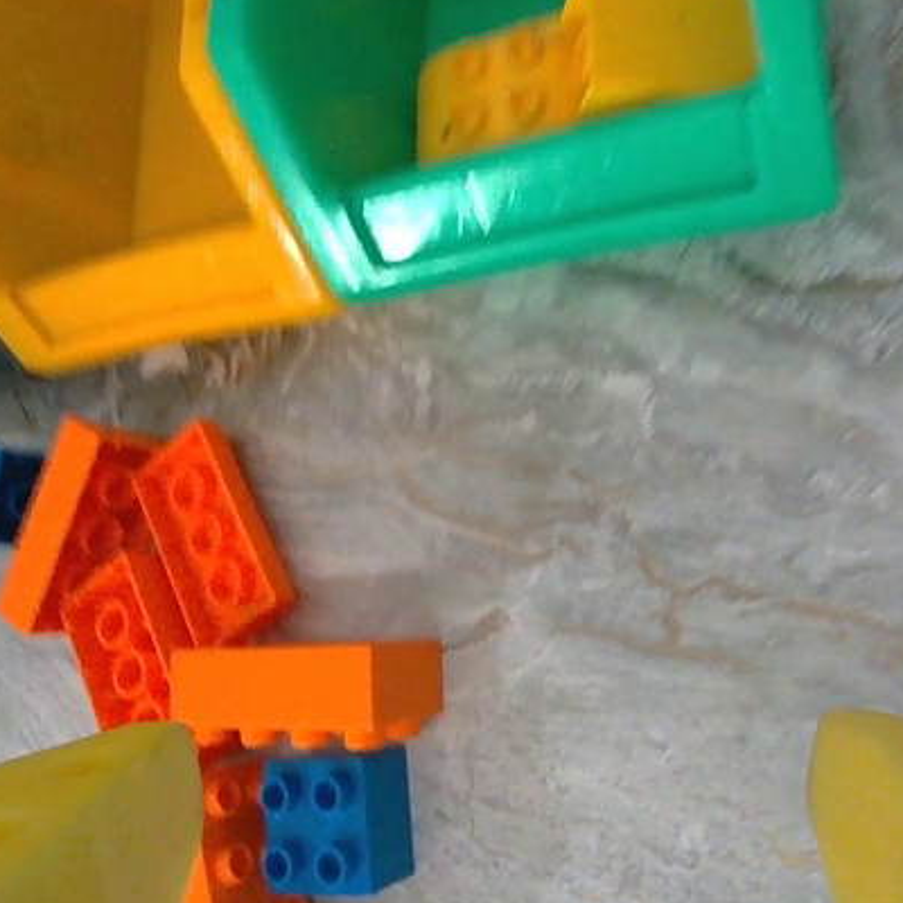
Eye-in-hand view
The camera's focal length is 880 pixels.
- After mirroring the image left-to-right, which would appear higher, the blue brick seen at column 339, row 809 or the long orange brick seen at column 208, row 527?
- the long orange brick
- Splitting the image down the middle, would the right piece hold more or less of the long orange brick seen at column 208, row 527 than the left piece?
- less
- Suppose someone pokes the yellow-orange bin seen at column 53, row 165 so it slides right in the picture; does it go toward the centre or away from the centre of the frame?
- toward the centre
